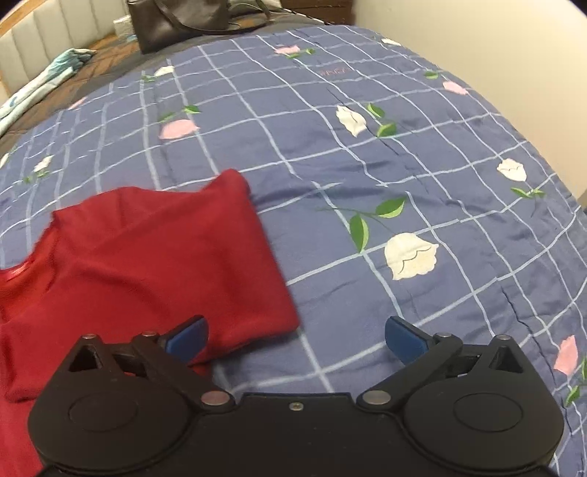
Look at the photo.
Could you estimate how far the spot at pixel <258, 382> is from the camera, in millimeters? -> Around 159mm
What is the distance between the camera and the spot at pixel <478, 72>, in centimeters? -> Around 83.6cm
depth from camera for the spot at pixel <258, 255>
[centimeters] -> Around 18.5cm
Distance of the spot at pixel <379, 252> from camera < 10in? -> Yep
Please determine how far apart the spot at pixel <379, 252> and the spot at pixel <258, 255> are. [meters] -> Around 0.093m
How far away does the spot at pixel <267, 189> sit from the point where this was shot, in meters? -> Around 0.230m
